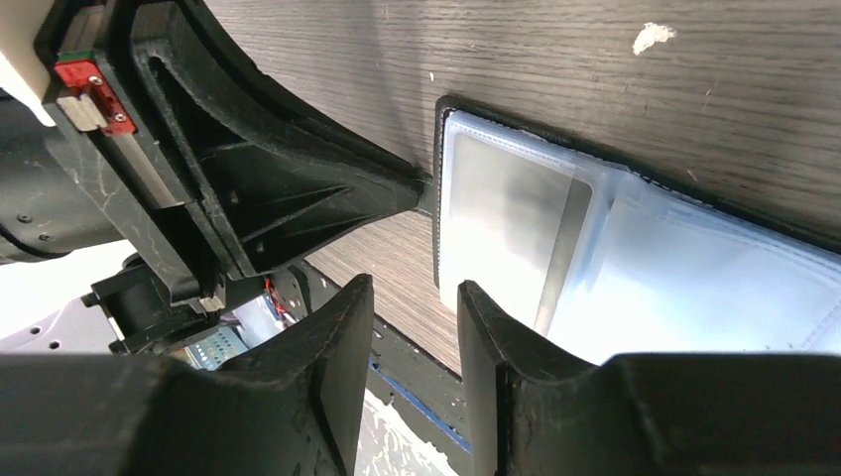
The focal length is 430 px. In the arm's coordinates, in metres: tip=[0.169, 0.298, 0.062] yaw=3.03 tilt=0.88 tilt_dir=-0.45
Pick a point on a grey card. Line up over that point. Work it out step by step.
Grey card: pixel (501, 219)
Spot straight below the gripper: (490, 243)
Error right in the picture ≈ 0.005 m
Error up in the picture ≈ 0.014 m
Picture right, in the arm's axes = (cos(yaw), sin(yaw)) = (cos(3.03), sin(3.03)) = (-0.994, 0.111)
Picture up, in the arm's axes = (-sin(yaw), cos(yaw)) = (-0.111, -0.994)
Move = error right × picture right + error up × picture up = 0.005 × (-0.994, 0.111) + 0.014 × (-0.111, -0.994) = (-0.007, -0.013) m
Goal = tip + move = (0.169, 0.298) + (-0.007, -0.013) = (0.162, 0.285) m
Length of the move = √((-0.007)² + (-0.013)²) = 0.015 m
Already lined up (within 0.02 m)? 0.015 < 0.02, so yes
